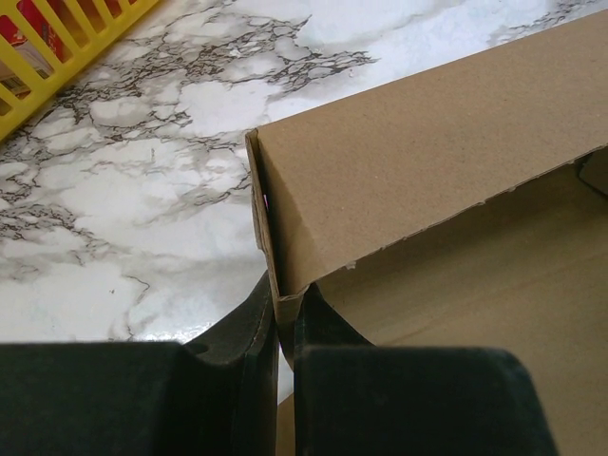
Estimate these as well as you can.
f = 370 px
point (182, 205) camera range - 212 mm
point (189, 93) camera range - 237 mm
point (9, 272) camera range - 205 mm
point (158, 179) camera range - 218 mm
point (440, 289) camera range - 176 mm
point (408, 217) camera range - 84 mm
